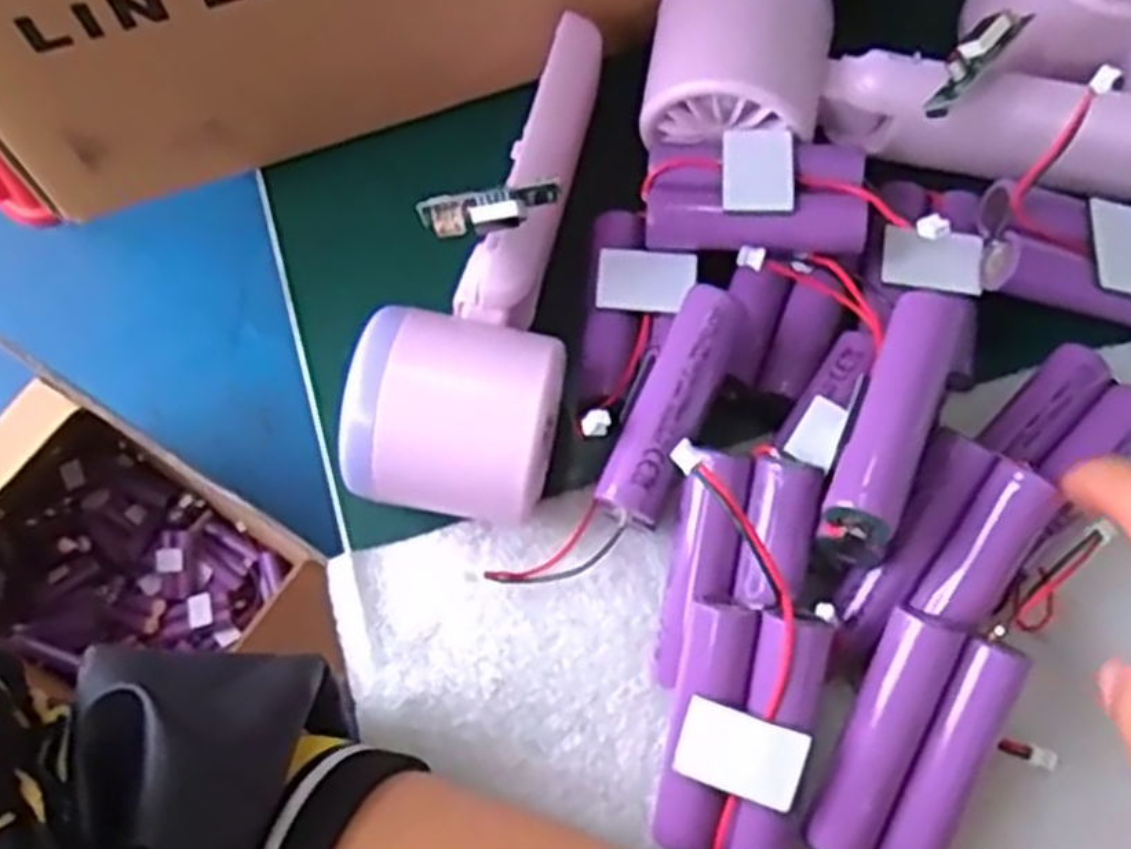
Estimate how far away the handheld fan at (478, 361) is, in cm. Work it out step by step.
Edges: (565, 12), (471, 519)
Real span ≈ 15.5 cm
Span in pixels = √((565 - 471)² + (519 - 12)²) = 516 px
Focal length ≈ 1070 px
Depth = focal length · real span / span in pixels = 1070 · 15.5 / 516 = 32.1 cm
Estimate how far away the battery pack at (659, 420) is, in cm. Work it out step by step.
Edges: (723, 289), (619, 514)
Real span ≈ 6.8 cm
Span in pixels = √((723 - 619)² + (514 - 289)²) = 248 px
Depth = focal length · real span / span in pixels = 1070 · 6.8 / 248 = 29.3 cm
